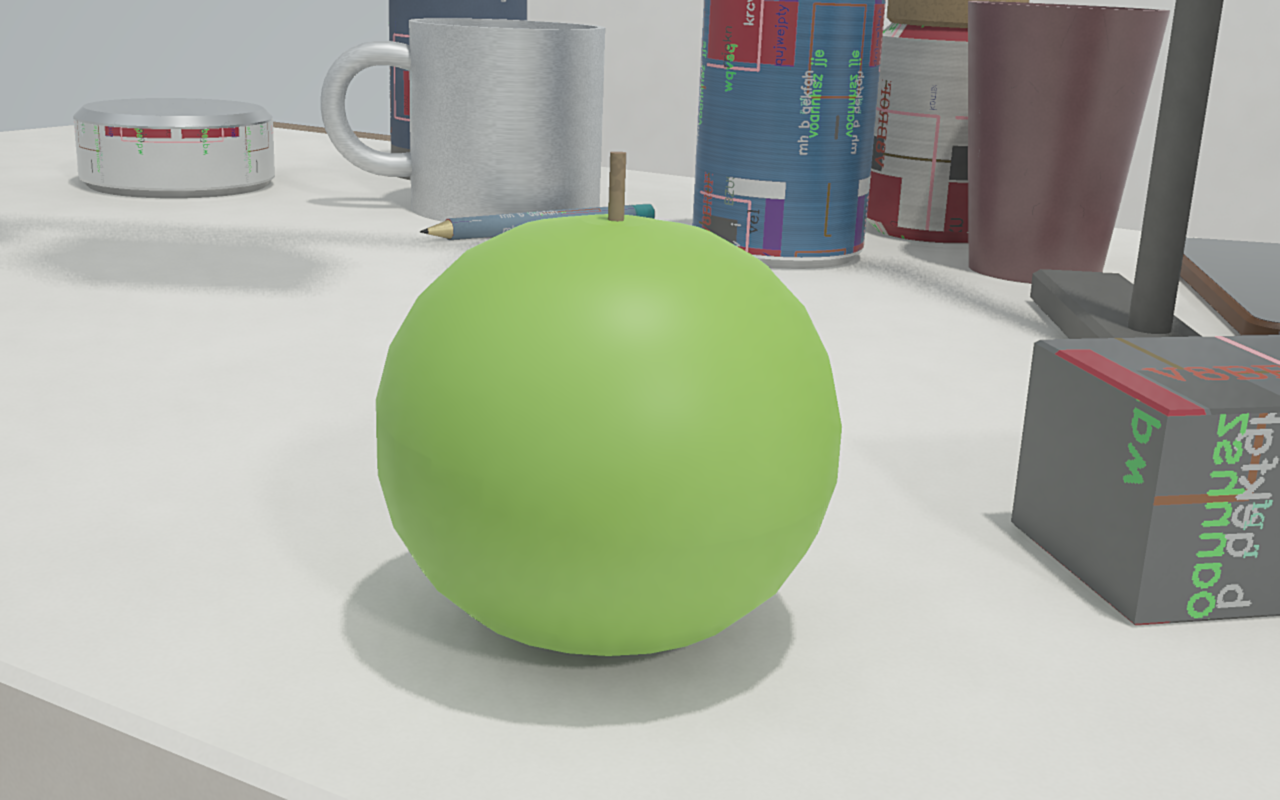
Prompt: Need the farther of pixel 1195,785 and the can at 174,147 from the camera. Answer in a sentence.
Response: The can at 174,147 sits farther back.

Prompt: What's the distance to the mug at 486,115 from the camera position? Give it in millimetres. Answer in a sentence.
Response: I'd estimate 553 millimetres.

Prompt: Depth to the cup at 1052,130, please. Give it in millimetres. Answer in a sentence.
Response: It's roughly 479 millimetres from the lens.

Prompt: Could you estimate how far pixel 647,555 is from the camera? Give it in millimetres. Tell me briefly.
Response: Maybe 188 millimetres.

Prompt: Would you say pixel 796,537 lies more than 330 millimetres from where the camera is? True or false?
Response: false

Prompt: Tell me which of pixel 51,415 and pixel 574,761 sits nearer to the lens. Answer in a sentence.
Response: I'd say pixel 574,761.

